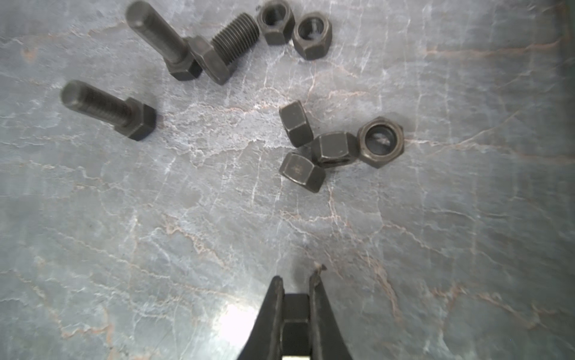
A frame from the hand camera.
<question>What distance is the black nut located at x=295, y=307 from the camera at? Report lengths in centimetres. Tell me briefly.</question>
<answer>7.8 centimetres from the camera.</answer>
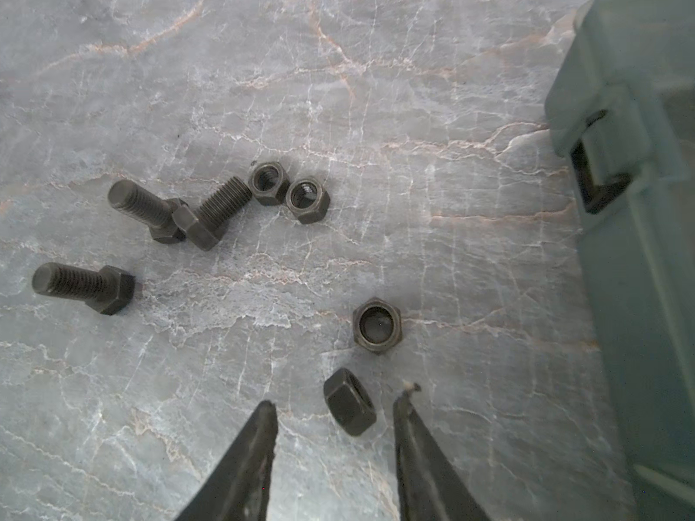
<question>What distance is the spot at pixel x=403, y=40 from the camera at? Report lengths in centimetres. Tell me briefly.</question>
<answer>17.9 centimetres from the camera.</answer>
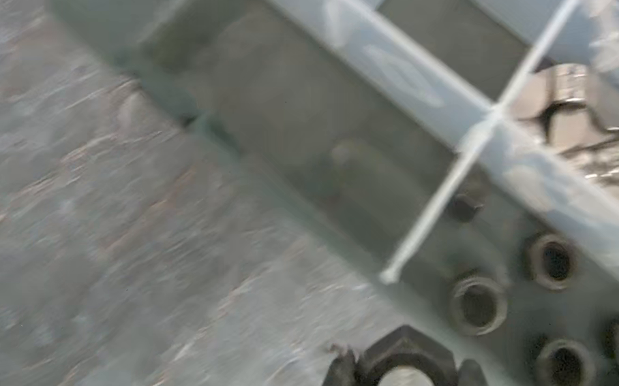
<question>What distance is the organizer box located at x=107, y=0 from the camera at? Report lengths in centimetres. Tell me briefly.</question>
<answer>18.4 centimetres from the camera.</answer>
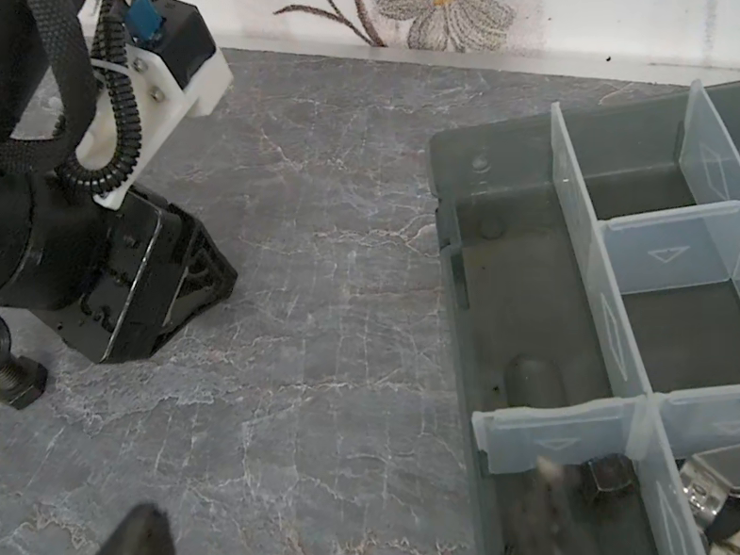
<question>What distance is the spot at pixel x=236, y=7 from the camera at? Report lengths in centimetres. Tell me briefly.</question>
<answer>51.9 centimetres from the camera.</answer>
